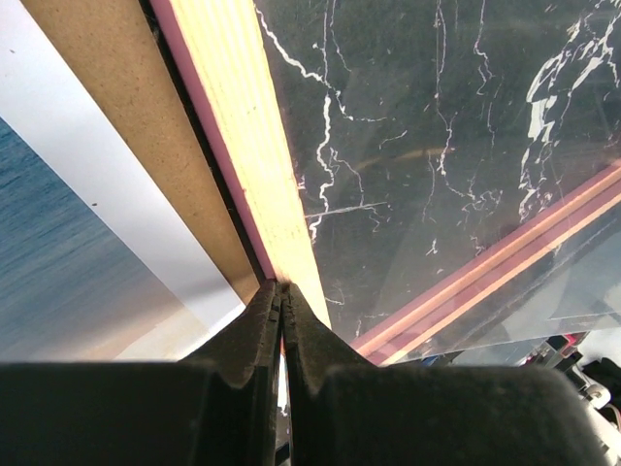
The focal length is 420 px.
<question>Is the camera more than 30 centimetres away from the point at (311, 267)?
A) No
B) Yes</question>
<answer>A) No</answer>
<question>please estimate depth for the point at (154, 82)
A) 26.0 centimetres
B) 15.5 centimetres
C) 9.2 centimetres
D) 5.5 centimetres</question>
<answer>C) 9.2 centimetres</answer>
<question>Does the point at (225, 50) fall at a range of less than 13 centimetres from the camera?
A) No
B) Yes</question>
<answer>B) Yes</answer>
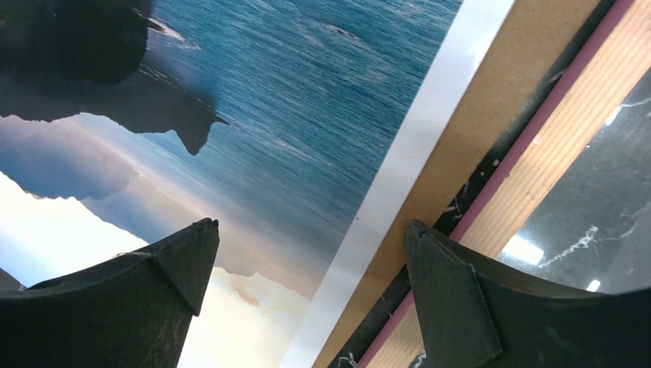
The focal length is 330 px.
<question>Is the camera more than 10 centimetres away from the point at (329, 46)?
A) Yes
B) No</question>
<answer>A) Yes</answer>
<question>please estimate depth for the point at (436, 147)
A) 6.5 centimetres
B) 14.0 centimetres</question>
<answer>B) 14.0 centimetres</answer>
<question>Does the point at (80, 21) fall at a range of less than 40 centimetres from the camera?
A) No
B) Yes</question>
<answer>B) Yes</answer>
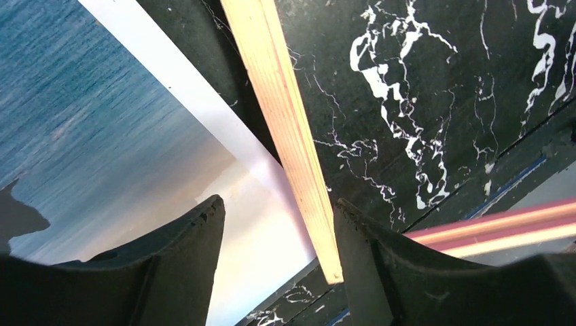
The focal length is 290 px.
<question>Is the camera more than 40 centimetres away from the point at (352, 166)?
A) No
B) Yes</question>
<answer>A) No</answer>
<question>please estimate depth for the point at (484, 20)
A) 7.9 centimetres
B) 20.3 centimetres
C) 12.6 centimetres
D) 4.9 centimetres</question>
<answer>B) 20.3 centimetres</answer>
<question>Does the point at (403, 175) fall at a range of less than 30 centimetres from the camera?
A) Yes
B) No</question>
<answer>A) Yes</answer>
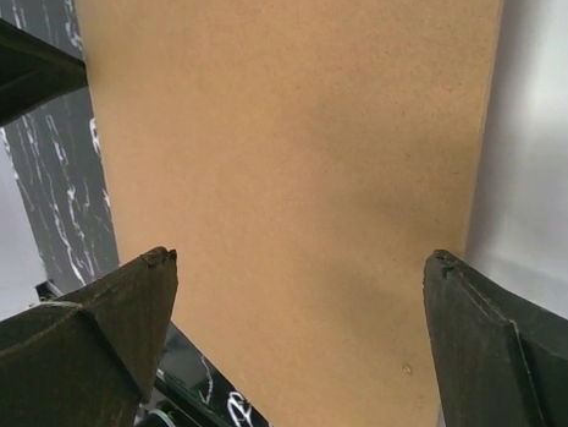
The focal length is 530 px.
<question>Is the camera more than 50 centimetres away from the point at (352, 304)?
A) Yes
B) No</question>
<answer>B) No</answer>
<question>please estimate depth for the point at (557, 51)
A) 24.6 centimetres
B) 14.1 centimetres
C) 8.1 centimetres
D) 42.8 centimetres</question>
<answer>B) 14.1 centimetres</answer>
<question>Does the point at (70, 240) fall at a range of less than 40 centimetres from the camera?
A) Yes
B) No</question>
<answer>B) No</answer>
